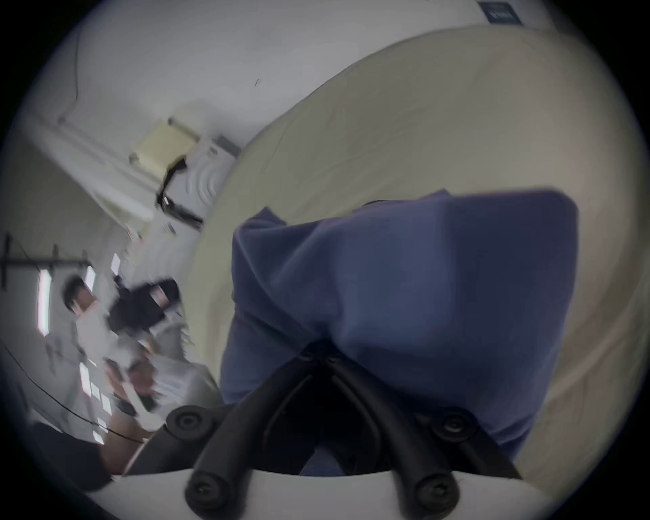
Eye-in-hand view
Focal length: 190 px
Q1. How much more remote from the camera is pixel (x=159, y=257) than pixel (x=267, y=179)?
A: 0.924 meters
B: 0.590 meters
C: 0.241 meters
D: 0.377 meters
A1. B: 0.590 meters

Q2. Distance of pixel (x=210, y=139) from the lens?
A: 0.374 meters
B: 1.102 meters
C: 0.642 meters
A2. B: 1.102 meters

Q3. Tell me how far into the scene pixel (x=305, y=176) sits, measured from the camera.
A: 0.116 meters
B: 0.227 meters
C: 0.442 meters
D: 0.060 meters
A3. B: 0.227 meters

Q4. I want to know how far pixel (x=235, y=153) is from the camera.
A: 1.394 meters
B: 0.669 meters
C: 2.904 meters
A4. A: 1.394 meters

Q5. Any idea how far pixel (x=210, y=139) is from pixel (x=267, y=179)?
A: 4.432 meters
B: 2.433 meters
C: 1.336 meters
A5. C: 1.336 meters

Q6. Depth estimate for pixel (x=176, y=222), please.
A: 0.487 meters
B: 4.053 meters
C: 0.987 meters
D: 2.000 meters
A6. C: 0.987 meters

